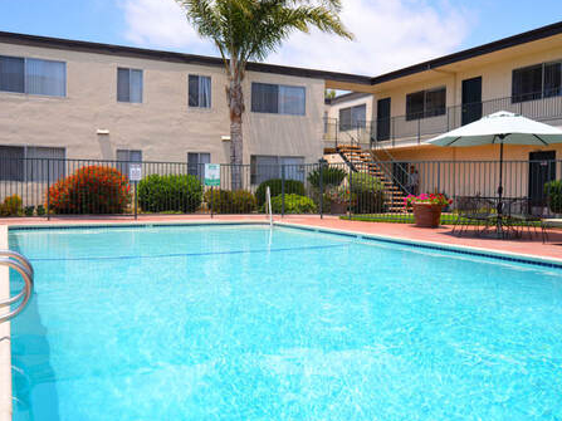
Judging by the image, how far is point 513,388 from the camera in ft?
10.4

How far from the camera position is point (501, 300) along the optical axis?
537cm

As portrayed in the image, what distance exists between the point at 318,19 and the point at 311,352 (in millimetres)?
14742

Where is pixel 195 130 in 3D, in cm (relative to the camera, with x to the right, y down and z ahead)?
(-324, -306, 1809)

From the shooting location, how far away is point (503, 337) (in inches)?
162

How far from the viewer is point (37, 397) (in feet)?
9.92

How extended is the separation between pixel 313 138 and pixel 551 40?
9.11 meters

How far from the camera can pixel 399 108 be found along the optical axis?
22.2m

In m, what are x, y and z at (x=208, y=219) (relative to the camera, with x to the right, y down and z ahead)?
(-2.11, 0.25, 13.86)

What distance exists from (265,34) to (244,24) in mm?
874

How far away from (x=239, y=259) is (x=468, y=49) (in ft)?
44.2

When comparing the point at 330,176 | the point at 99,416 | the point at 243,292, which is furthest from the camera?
the point at 330,176

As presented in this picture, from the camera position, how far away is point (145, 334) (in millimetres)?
4183

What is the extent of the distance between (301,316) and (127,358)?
1.76 m

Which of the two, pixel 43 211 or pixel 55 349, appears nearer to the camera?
pixel 55 349

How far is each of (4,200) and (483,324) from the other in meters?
15.1

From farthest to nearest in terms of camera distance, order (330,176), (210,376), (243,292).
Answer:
1. (330,176)
2. (243,292)
3. (210,376)

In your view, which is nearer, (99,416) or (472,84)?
(99,416)

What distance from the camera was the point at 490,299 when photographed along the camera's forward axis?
17.8ft

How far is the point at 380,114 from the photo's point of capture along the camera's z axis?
2335cm

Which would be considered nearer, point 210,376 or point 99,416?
point 99,416

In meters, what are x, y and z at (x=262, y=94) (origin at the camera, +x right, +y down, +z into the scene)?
(-0.75, -4.65, 19.07)

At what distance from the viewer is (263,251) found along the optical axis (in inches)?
350
